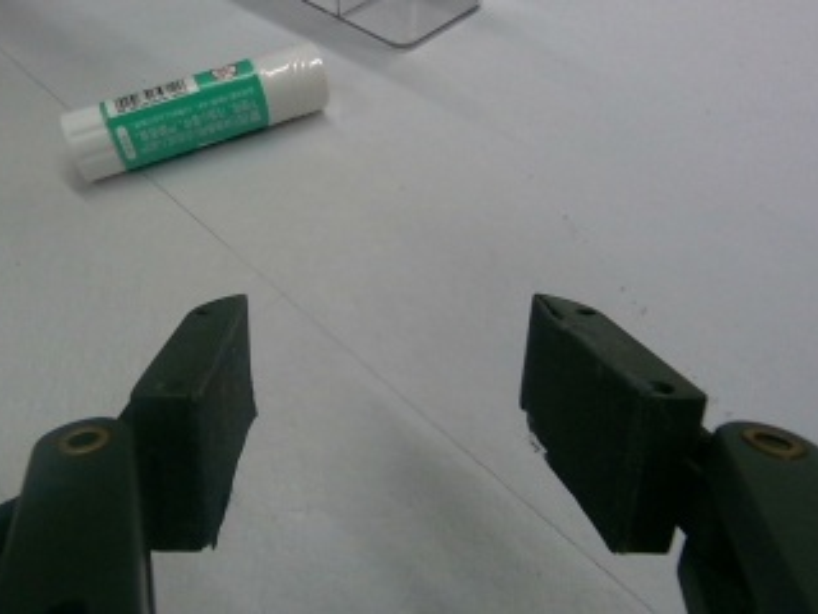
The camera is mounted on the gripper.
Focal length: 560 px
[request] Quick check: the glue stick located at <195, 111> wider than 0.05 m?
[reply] No.
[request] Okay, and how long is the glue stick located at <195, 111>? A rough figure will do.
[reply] 10 cm end to end.
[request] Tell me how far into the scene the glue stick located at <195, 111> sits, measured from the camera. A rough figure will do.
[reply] 20 cm or so.
